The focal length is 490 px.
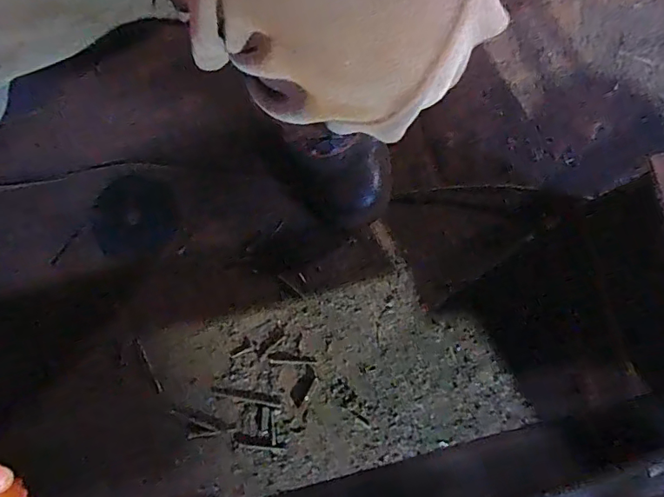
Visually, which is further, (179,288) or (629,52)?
(629,52)

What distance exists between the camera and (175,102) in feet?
1.987

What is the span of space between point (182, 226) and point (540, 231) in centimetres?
42.6

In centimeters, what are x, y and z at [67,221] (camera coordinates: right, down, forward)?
(-31.5, -3.3, 58.0)

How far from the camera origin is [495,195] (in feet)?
1.946

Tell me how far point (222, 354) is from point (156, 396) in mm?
83

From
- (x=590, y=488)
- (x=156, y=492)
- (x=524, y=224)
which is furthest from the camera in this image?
(x=524, y=224)

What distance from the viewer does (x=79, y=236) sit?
57.9 cm

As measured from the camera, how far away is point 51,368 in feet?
1.808

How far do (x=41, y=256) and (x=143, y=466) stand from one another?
0.876 feet

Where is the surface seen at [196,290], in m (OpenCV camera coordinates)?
(-0.158, 0.049, 0.570)

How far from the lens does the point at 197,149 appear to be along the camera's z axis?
23.69 inches

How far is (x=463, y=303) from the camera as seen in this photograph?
22.94 inches

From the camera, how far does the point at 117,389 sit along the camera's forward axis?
545 mm

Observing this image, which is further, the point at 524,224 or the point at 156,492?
the point at 524,224

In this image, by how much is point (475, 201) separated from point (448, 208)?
0.113 ft

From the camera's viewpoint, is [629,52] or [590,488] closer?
[590,488]

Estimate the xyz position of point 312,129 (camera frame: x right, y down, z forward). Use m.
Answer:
(-0.022, -0.132, 0.538)

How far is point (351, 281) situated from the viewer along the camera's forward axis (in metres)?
0.570

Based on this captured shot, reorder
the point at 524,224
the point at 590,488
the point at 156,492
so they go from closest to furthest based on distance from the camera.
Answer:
the point at 590,488
the point at 156,492
the point at 524,224

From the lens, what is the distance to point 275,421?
54.1 centimetres

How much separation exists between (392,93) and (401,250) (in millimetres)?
386

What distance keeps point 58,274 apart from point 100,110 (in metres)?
0.204
